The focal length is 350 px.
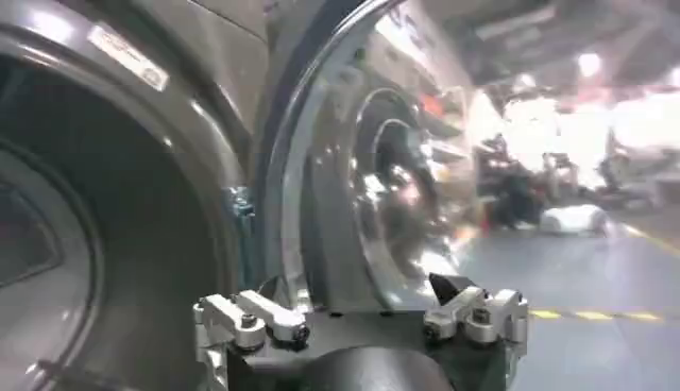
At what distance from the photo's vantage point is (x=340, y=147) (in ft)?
2.192

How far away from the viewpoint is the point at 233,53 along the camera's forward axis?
46.8cm

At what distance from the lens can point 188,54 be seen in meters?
0.401

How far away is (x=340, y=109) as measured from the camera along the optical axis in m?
0.685

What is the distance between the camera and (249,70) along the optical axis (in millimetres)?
491

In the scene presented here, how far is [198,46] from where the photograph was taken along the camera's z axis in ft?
1.364

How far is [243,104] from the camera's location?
465mm
